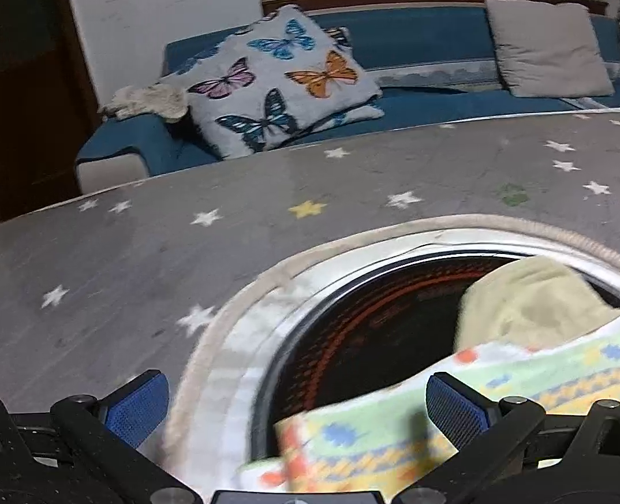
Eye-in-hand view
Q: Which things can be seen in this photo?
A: A blue sofa, a butterfly pillow, a plain light pillow, a star-patterned table cover, a round black surface, some cloths and two gripper fingers.
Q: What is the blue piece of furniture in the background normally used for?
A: It is a sofa, used for sitting or lounging on.
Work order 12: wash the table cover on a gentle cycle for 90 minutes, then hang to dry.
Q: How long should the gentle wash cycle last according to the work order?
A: 90 minutes
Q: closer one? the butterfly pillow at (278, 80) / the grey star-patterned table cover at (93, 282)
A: grey star-patterned table cover
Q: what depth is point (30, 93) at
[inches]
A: 65.0
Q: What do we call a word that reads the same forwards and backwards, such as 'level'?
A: A word that reads the same in both directions is called a palindrome.
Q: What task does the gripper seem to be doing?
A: Handling cloths on a table
